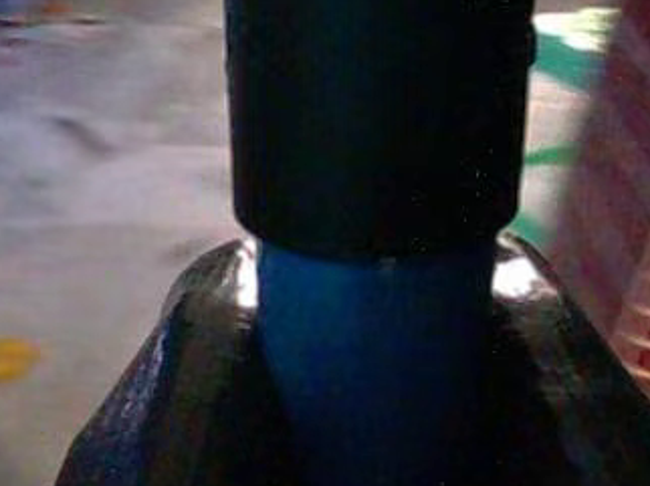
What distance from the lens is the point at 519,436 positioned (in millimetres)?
67

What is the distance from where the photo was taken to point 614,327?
43.7 centimetres

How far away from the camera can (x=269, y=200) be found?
6.1cm

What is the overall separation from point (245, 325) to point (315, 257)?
0.47 inches

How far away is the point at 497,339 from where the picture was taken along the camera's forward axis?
0.072 metres

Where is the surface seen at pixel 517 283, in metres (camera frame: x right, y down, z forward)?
(0.017, 0.004, 0.075)

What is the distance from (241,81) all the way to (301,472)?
0.033 meters

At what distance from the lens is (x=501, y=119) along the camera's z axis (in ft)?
0.198

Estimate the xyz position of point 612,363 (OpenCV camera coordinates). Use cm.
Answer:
(2.4, 1.0, 7.0)

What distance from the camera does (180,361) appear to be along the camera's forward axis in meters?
0.066

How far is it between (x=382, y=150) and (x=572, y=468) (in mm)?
28

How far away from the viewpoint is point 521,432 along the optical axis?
6.7cm

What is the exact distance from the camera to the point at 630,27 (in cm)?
43.5

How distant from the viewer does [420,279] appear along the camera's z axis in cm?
6.1

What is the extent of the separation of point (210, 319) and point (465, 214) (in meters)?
0.024

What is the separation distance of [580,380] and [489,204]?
0.017 metres

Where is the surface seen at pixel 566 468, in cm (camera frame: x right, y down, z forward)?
(1.8, 1.7, 6.2)
